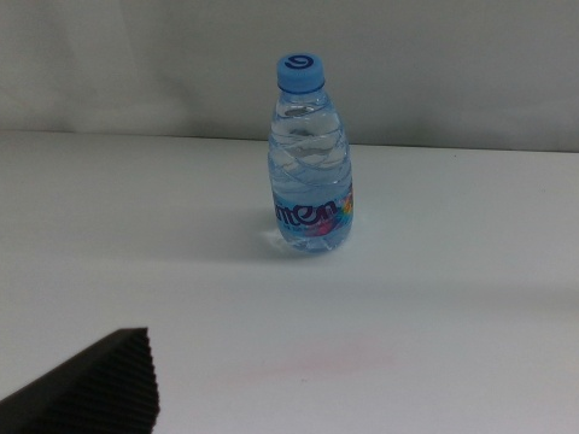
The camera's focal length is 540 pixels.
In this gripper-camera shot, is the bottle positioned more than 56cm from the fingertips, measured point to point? no
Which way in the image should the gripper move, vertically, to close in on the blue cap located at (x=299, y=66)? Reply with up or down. up
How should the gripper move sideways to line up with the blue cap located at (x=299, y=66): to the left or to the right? left
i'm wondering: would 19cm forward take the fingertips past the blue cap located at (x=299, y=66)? no
